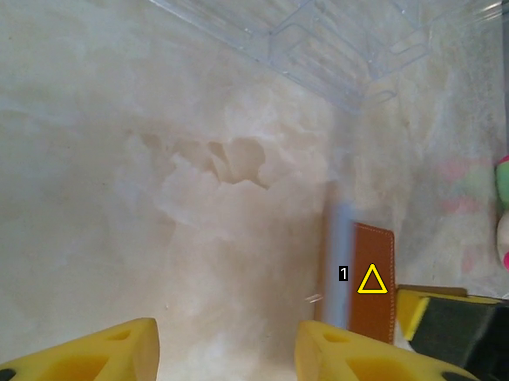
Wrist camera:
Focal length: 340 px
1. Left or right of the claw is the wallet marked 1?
Right, no doubt.
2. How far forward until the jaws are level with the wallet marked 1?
I'd say 13.1 cm.
